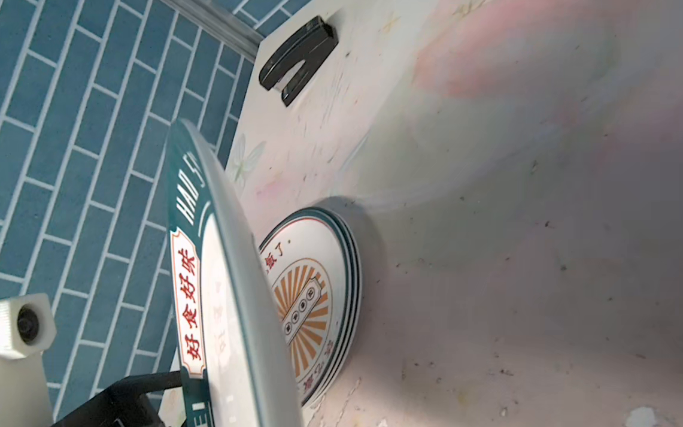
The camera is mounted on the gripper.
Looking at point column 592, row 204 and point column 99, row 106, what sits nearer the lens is point column 592, row 204.
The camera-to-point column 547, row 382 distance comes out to 21.0cm.
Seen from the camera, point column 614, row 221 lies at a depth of 21.8cm.
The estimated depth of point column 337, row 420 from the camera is 30.3cm.
